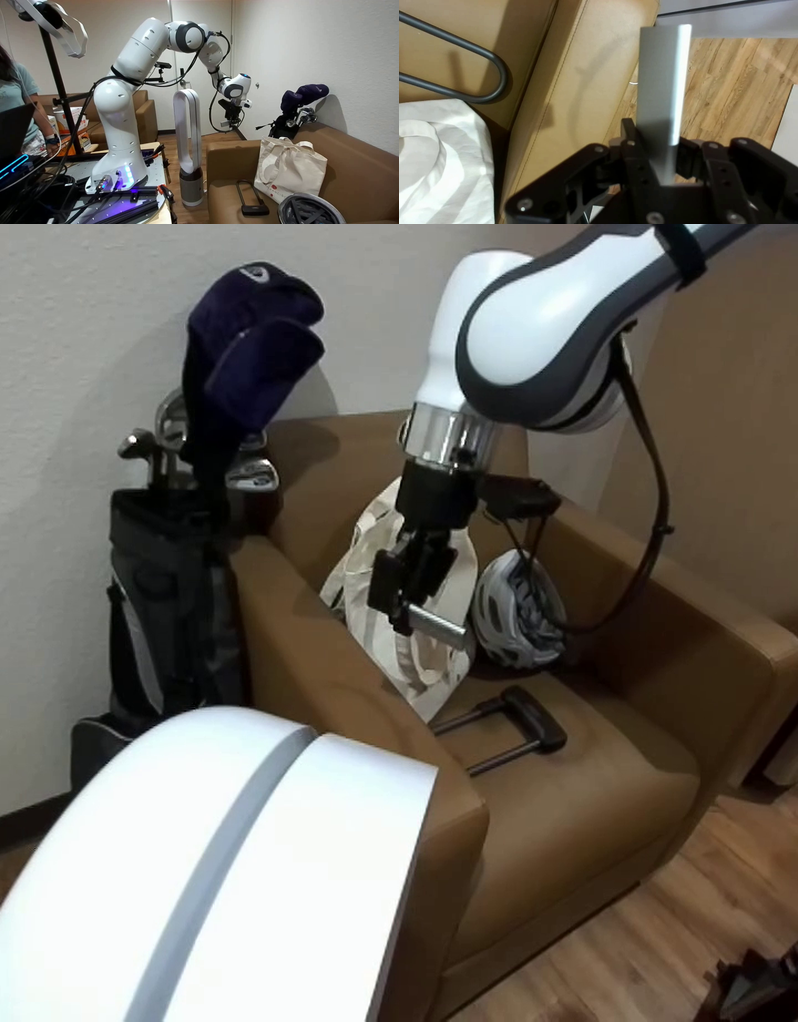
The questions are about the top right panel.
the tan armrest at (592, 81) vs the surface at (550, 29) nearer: tan armrest at (592, 81)
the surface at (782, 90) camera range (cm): 146.1
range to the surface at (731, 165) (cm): 9.9
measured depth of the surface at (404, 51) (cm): 39.9
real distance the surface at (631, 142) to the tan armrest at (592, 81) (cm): 17.8
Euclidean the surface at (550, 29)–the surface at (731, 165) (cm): 42.5
